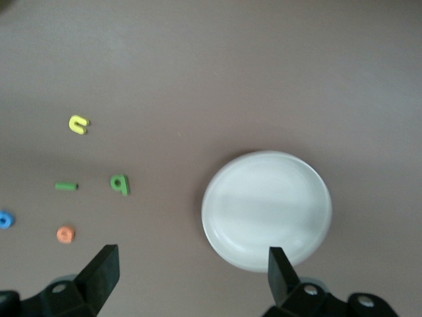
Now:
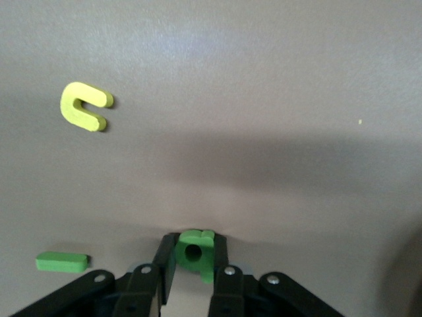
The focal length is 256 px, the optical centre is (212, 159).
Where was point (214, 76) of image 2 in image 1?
[127, 116]
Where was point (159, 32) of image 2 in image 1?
[107, 99]
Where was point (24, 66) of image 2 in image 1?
[55, 108]
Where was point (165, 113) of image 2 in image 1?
[109, 128]
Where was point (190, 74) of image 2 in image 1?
[118, 115]
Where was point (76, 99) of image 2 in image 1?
[75, 122]
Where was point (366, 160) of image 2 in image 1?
[183, 148]
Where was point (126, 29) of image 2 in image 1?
[94, 97]
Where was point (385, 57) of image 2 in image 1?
[186, 112]
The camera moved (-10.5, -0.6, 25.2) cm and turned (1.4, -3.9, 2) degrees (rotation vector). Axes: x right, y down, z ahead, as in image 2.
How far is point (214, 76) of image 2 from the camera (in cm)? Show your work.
In image 1: (127, 116)
Lens distortion: small
Corrected for the turn = (127, 116) rotated by (-1.4, 3.9, -2) degrees = (145, 126)
Shift in x = 145 − 214 = -69 px
Pixels from centre = 145 − 212 = -67 px
Depth = (focal length × move right − pixels from centre × move ahead) / shift = (256 × (-10.5) − (-67) × 25.2) / (-69) = (-2688 − (-1688.4)) / (-69) = -999.6 / (-69) = 14.5 cm
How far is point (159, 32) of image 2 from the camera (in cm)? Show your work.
In image 1: (107, 99)
Lens distortion: small
Corrected for the turn = (107, 99) rotated by (-1.4, 3.9, -2) degrees = (125, 110)
Shift in y = 110 − 32 = 78 px
Pixels from centre = 110 − 159 = -49 px
Depth = (focal length × move down − pixels from centre × move ahead) / shift = (256 × (-0.6) − (-49) × 25.2) / 78 = (-153.6 − (-1234.8)) / 78 = 1081.2 / 78 = 13.9 cm
